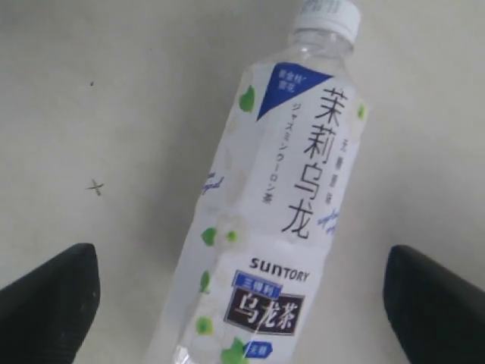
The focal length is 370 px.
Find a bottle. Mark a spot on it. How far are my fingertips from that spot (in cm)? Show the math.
Where the fingertips would meet: pixel (246, 272), depth ≈ 12.0 cm
Bottle: pixel (250, 269), depth ≈ 15.0 cm
Ahead = object depth − fingertip depth = 15.0 − 12.0 = 3.0 cm
Right of the fingertips ≈ 0.2 cm
Down from the fingertips ≈ 0.7 cm
Straight-line distance = √(ahead² + right² + down²) = √(3.0² + 0.2² + 0.7²) = 3.1 cm
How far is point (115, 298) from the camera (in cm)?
11.0
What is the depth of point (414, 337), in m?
0.090
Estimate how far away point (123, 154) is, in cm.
21.9
